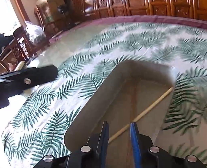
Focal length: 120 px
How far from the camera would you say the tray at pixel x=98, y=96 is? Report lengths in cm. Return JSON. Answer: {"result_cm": 22.0}
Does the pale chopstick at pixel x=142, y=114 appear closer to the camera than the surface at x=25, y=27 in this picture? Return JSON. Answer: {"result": true}
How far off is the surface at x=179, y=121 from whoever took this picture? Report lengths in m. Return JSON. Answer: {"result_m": 0.175}
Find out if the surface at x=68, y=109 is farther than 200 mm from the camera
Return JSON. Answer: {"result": true}
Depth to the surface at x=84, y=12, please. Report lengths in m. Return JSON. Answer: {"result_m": 1.562}
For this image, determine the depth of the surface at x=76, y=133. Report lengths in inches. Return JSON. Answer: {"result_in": 7.3}
